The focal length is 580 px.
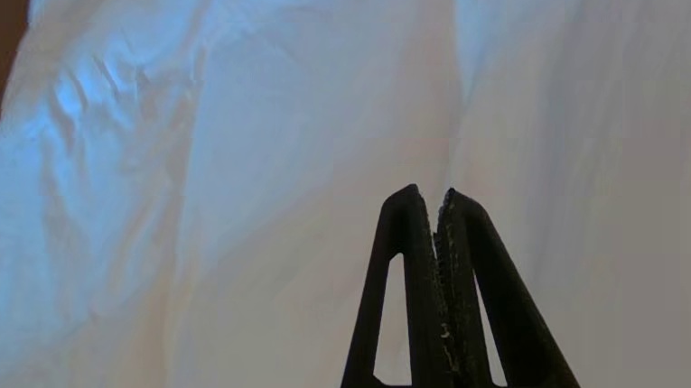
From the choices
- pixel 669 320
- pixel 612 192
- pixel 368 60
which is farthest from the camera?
pixel 368 60

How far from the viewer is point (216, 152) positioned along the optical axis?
0.620 meters

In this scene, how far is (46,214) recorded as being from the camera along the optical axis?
2.456ft

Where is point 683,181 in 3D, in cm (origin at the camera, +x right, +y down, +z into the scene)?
(16.7, -0.6, 27.5)

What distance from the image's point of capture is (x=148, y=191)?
65.7cm

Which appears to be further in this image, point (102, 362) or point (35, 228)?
point (35, 228)

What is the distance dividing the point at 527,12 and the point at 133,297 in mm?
458

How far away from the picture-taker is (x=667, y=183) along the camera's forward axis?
0.921 ft

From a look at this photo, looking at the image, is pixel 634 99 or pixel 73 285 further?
pixel 73 285

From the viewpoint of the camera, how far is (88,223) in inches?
27.31

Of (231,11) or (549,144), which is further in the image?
(231,11)

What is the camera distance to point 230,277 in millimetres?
539

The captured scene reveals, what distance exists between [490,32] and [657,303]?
26.7cm

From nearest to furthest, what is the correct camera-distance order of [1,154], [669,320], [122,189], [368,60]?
[669,320], [368,60], [122,189], [1,154]

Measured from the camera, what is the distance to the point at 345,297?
45.3 cm

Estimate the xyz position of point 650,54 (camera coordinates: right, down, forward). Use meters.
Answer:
(0.166, -0.076, 0.308)

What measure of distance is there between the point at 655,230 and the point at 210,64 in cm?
53.9

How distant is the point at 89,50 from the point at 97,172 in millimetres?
231

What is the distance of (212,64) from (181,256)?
0.231 meters

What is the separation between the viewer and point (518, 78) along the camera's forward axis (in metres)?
0.414

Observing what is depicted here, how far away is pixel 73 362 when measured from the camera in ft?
1.964

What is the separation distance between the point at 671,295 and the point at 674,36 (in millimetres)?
138

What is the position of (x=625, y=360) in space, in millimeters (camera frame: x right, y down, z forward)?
(138, 82, 271)
